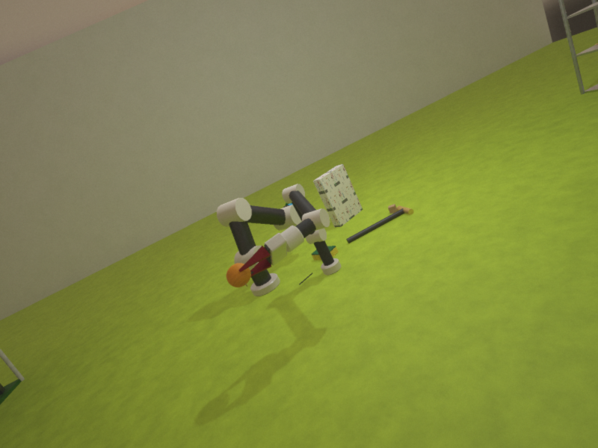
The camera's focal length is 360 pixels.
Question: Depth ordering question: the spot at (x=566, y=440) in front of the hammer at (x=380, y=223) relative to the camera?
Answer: yep

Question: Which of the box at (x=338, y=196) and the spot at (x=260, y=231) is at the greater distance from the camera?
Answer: The spot at (x=260, y=231), it's more distant.

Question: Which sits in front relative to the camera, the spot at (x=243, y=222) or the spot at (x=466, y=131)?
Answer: The spot at (x=243, y=222).

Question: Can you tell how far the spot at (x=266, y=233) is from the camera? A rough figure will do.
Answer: It's about 2.5 m away.

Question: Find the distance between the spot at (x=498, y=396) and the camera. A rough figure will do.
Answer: About 0.6 m.

